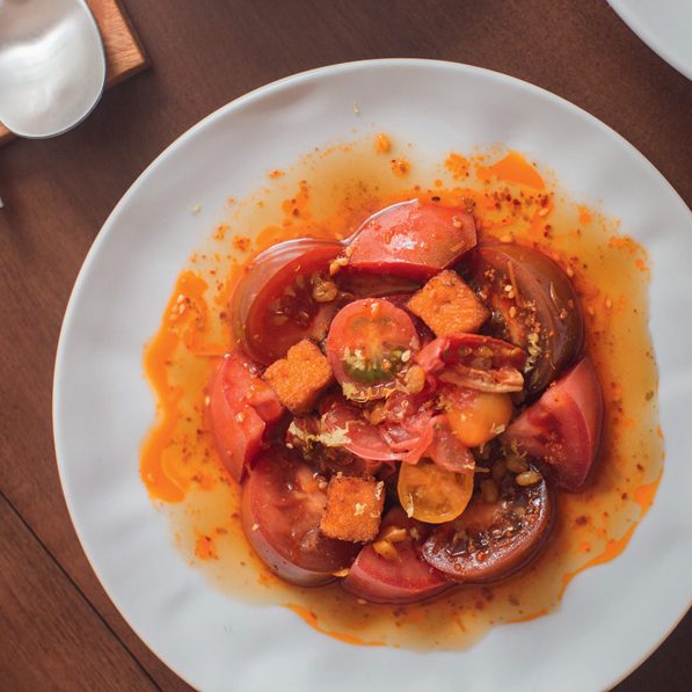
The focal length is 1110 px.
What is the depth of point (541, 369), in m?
0.372
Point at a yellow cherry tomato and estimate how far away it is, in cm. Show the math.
Pixel: (434, 492)
Edges: (399, 486), (471, 497)
Size in pixels = sqrt((471 - 399)^2 + (497 - 486)^2) = 73 px
True size: about 2.4 cm
Distance = focal length * true size / size in pixels = 1110 * 2.4 / 73 = 36.5 cm
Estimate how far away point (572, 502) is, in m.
0.385
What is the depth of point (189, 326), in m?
0.387
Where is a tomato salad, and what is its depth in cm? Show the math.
Pixel: (402, 405)
Edges: (291, 582), (507, 245)
Size in pixels = sqrt((507 - 291)^2 + (582 - 245)^2) = 400 px
True size: about 13.5 cm
Distance = focal length * true size / size in pixels = 1110 * 13.5 / 400 = 37.5 cm
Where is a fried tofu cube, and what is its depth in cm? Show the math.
Pixel: (449, 305)
Edges: (414, 294), (487, 319)
Size in pixels = sqrt((487 - 414)^2 + (319 - 294)^2) = 77 px
True size: about 2.5 cm
Distance = focal length * true size / size in pixels = 1110 * 2.5 / 77 = 36.0 cm
